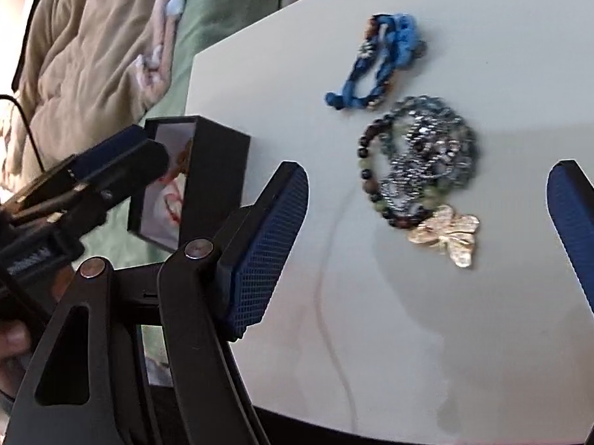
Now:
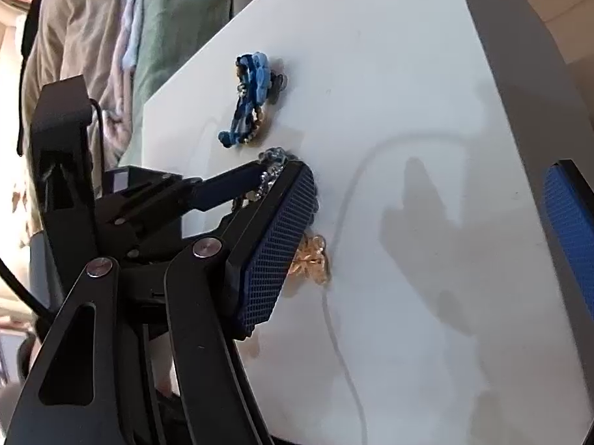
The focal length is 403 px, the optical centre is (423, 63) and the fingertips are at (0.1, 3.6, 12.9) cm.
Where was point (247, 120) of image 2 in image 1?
[380, 82]
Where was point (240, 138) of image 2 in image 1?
[361, 101]
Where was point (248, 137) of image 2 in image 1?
[374, 101]
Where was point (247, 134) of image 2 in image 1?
[374, 98]
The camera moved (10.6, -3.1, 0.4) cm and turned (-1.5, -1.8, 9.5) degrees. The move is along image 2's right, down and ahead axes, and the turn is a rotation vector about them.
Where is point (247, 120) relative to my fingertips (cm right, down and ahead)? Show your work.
Same point in image 1: (380, 82)
Lens distortion: too large to triangulate
Depth ≈ 26.5 cm
Right of the camera ≈ -12.5 cm
Down from the camera ≈ 4.0 cm
From the fingertips = (right, down, depth) - fingertips = (-12.5, 4.0, 26.5) - (0.1, 3.6, 12.9) = (-12.6, 0.4, 13.6) cm
Between the fingers? no
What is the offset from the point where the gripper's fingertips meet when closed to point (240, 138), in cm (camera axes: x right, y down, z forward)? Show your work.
Same point in image 1: (361, 101)
Lens distortion: too large to triangulate
Depth ≈ 27.3 cm
Right of the camera ≈ -13.6 cm
Down from the camera ≈ 5.5 cm
From the fingertips = (right, down, depth) - fingertips = (-13.6, 5.5, 27.3) - (0.1, 3.6, 12.9) = (-13.7, 1.9, 14.4) cm
Between the fingers? no
